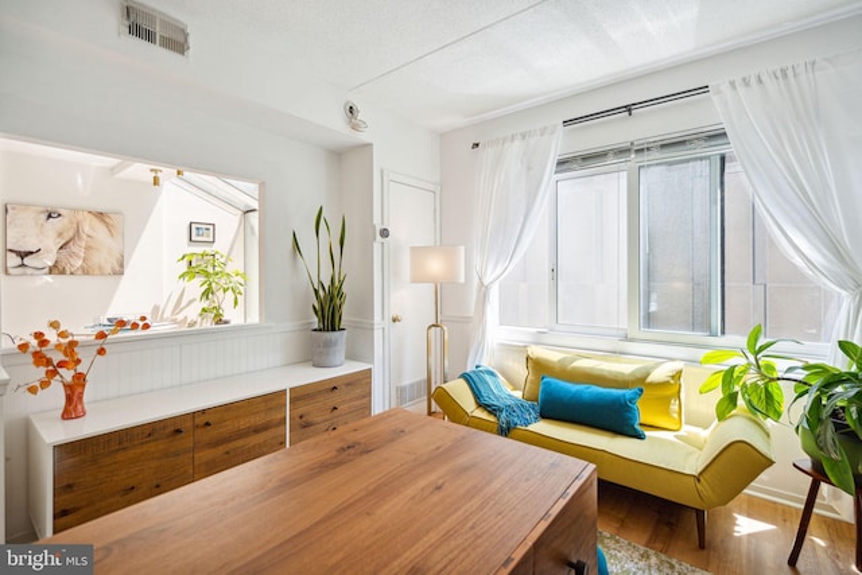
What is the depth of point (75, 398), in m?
1.827
